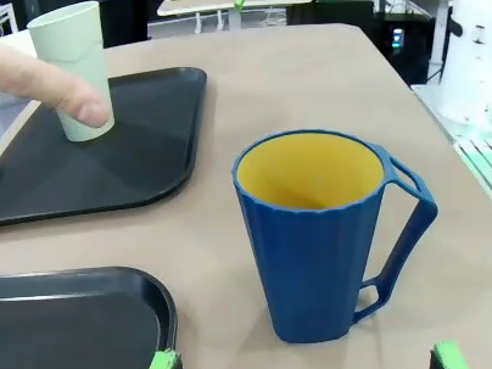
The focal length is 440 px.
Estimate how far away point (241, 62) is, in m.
0.665
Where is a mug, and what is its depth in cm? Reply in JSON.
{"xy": [322, 240], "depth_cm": 20.6}
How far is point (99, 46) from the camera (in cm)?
44.0
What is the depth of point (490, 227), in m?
0.360
